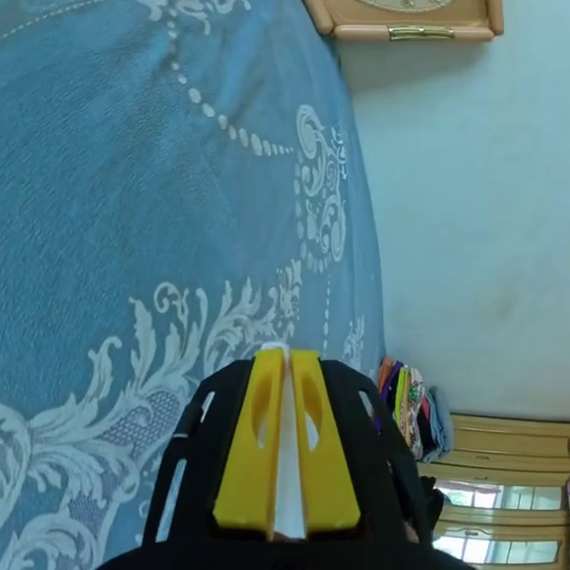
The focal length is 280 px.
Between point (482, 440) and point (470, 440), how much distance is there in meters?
0.154

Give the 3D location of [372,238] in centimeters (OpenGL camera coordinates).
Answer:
(37.6, 21.3, -118.4)

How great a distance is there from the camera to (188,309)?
25.8 centimetres

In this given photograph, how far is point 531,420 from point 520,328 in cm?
184.8

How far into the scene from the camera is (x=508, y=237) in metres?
1.085

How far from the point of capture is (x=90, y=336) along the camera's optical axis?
0.163m

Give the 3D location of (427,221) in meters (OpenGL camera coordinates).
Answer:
(0.655, 0.329, -1.206)

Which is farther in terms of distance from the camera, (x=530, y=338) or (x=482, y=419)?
(x=482, y=419)

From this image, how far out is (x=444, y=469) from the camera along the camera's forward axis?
2.147 m

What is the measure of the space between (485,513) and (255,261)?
333.4 centimetres

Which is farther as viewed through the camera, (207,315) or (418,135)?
(418,135)

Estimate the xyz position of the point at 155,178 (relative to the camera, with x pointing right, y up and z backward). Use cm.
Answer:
(-11.1, 9.8, -22.5)

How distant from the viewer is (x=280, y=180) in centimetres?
44.3

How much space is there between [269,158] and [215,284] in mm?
232

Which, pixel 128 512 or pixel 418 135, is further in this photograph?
pixel 418 135

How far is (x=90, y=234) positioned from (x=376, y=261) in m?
1.257

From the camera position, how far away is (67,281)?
15.2 cm

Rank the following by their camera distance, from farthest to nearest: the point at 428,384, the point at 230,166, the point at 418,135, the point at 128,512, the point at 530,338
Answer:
1. the point at 428,384
2. the point at 530,338
3. the point at 418,135
4. the point at 230,166
5. the point at 128,512

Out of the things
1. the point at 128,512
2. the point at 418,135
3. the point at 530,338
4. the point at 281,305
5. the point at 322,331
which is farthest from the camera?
the point at 530,338

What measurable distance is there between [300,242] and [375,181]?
82.7 centimetres

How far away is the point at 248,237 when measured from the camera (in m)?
0.360

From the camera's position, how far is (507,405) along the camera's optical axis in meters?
2.123

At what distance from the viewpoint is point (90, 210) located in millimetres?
170
